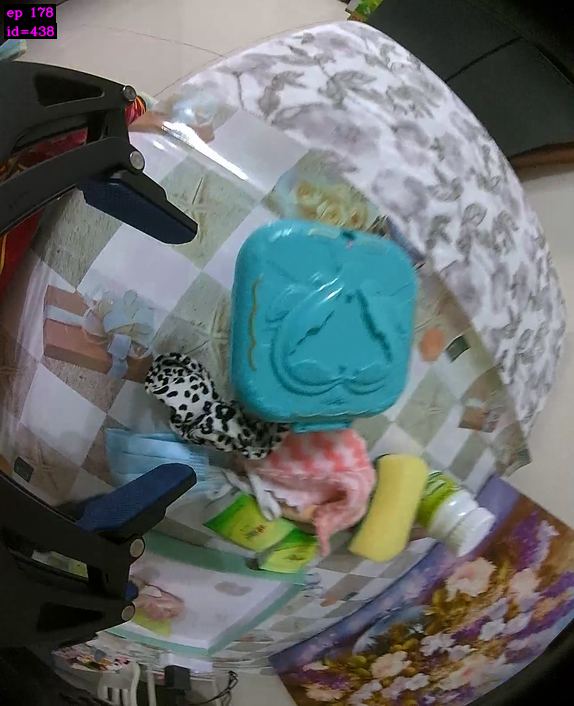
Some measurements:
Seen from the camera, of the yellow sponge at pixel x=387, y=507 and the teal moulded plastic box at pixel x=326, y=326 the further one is the yellow sponge.
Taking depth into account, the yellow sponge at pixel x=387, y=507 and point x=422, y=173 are 29.9 cm apart.
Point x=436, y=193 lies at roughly 19.4 cm from the camera.
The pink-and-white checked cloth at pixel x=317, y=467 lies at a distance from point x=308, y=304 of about 10.6 cm.
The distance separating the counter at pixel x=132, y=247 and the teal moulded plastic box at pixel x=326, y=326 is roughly 14.0 cm.
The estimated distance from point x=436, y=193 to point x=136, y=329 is 28.8 cm.
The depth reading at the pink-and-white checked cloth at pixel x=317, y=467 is 15.3 cm.
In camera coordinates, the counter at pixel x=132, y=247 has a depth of 15.5 cm.
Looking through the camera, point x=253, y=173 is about 16.2 cm away.
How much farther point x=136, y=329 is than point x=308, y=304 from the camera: 7.0 cm.
